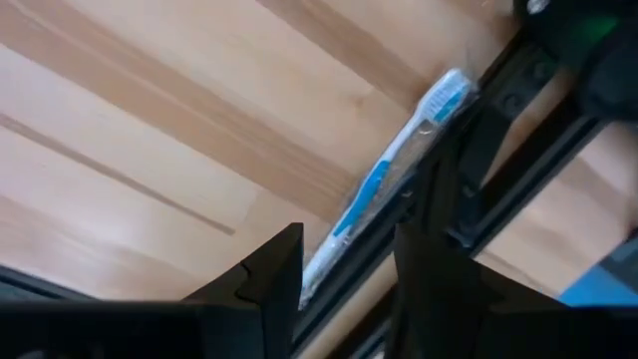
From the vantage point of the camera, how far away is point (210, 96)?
184 millimetres

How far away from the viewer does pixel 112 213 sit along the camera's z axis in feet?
0.68

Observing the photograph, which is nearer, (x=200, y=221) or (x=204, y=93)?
(x=204, y=93)

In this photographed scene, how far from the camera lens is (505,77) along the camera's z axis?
179mm

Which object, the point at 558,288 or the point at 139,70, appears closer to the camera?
the point at 139,70

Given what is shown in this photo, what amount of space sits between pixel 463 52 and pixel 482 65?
15mm

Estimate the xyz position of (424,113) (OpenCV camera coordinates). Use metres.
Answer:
(0.062, -0.040, 0.191)

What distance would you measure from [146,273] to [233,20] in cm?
18.0

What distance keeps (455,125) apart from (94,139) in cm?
21.2

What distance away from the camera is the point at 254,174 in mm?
206

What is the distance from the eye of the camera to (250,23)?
17.0cm

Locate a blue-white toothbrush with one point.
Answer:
(370, 186)

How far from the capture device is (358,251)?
217mm

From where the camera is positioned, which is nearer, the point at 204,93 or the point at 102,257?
the point at 204,93

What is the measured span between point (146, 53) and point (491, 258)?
10.68 inches

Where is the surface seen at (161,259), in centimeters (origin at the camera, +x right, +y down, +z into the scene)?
(-11.0, 5.5, 22.6)

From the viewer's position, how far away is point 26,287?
22.5 cm

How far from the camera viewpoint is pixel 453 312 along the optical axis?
0.07 meters
